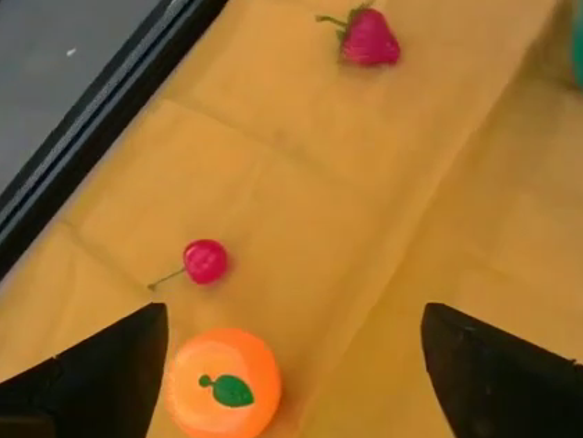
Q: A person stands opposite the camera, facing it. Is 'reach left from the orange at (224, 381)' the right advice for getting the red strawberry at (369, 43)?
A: Yes
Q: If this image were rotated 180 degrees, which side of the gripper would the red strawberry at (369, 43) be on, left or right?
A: Left
